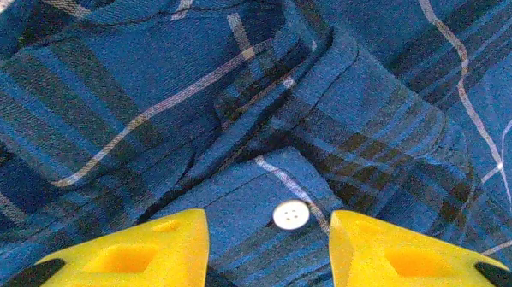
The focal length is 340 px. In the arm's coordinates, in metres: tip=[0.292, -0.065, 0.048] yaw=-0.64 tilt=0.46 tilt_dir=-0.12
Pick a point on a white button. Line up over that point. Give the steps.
White button: at (290, 215)
Going straight down, the gripper lands at: (248, 197)
Offset right in the image ≈ 0.015 m
Offset up in the image ≈ -0.008 m
Image right, in the arm's axes = (cos(yaw), sin(yaw)) = (cos(-0.64), sin(-0.64)) = (0.802, -0.597)
Image up, in the arm's axes = (-sin(yaw), cos(yaw)) = (0.597, 0.802)
Move = offset right × image right + offset up × image up = 0.015 × (0.802, -0.597) + (-0.008) × (0.597, 0.802) = (0.007, -0.015) m
Goal = tip + move = (0.292, -0.065) + (0.007, -0.015) = (0.299, -0.080) m
Length of the move = √(0.007² + (-0.015)²) = 0.017 m
Lined up already (within 0.02 m)? 0.017 < 0.02, so yes
